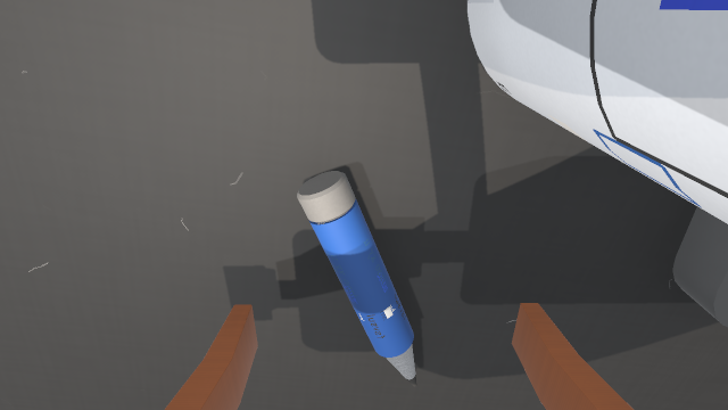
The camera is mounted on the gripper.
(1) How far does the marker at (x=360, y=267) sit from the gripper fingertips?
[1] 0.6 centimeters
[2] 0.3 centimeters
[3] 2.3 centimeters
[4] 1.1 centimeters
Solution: [3]
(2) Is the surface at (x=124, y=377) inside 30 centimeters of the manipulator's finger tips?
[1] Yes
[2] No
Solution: [1]
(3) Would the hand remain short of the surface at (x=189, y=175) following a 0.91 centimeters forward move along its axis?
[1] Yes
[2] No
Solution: [1]
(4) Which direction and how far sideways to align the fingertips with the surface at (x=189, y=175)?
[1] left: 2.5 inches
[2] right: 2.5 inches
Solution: [1]
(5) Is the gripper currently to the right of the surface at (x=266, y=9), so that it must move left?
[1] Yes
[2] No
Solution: [1]
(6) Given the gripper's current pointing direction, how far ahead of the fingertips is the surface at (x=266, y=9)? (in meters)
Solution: 0.018 meters
